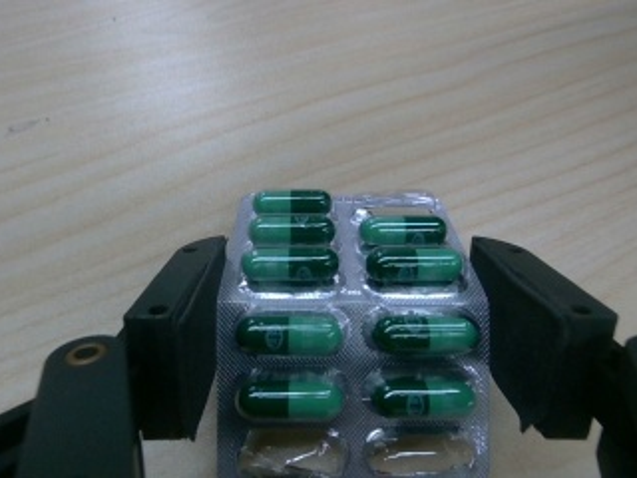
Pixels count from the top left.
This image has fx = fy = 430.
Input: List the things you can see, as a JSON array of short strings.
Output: ["green capsules", "silver blister packaging", "black gripper fingers", "light wood-grain surface"]
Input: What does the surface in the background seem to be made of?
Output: It seems to be made of pale wood, or something with a wood-grain finish.
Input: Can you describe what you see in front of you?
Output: Silver packaging holding shiny two-tone green capsules is between two black gripper fingers. A couple of the pockets nearest the bottom of the view have no capsule in them. Behind it all is a light surface with a wood-grain pattern.
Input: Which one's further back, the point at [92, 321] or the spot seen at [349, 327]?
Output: Looks like the point at [92, 321].
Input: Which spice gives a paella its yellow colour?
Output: Saffron
